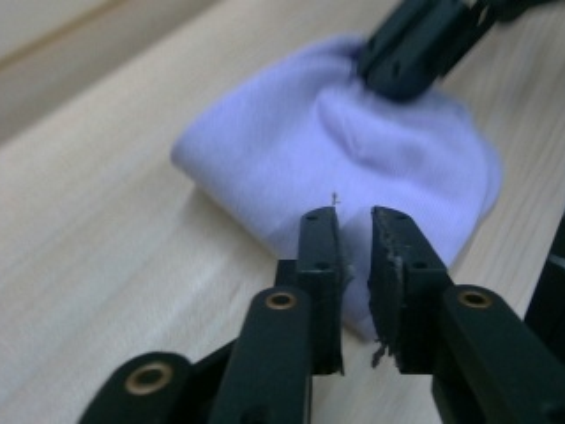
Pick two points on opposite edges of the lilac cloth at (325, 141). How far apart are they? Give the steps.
Real size ~ 7.6 cm
Edge pixels: (256, 76), (453, 261)
Apparent size = sqrt((453 - 256)**2 + (261 - 76)**2) = 270 px
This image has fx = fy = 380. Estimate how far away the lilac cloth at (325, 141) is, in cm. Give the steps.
Distance = focal length * real size / apparent size = 380 * 7.6 / 270 = 10.7 cm
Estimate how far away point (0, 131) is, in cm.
13.2
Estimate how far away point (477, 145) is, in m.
0.128
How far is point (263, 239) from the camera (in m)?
0.104
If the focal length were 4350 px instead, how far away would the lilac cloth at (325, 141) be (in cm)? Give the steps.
Distance = focal length * real size / apparent size = 4350 * 7.6 / 270 = 122.4 cm
